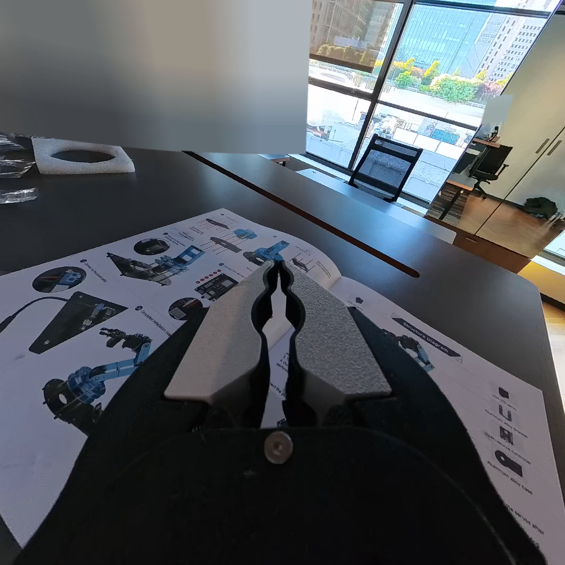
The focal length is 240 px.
Question: From where the camera stands, is the dark table @ (397, 290) or the black office chair @ (382, 171) closer?
Answer: the dark table

Question: what is distance of pixel (552, 21) to the camera
Answer: 1.56 metres

Question: Depth estimate for pixel (488, 333), please.
Answer: 0.27 metres

